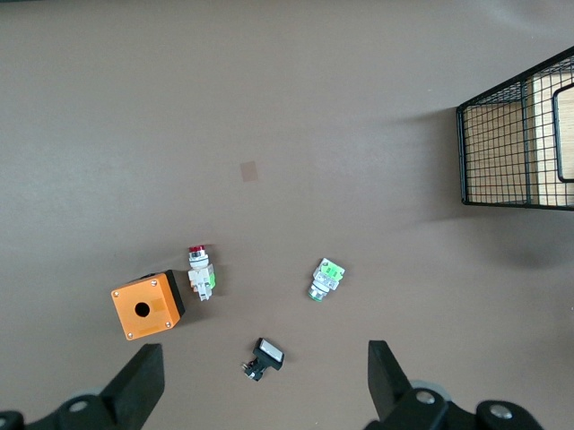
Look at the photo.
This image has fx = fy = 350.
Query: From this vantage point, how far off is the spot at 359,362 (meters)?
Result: Depth: 0.577 meters.
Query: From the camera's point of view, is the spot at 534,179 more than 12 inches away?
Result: yes
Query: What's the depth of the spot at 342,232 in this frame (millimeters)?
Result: Somewhere near 560 millimeters.
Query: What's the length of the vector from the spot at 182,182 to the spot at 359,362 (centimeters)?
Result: Roughly 41.3 centimeters.
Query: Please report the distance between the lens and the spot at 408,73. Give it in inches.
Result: It's roughly 21.4 inches from the lens.
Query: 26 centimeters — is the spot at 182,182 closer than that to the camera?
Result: no
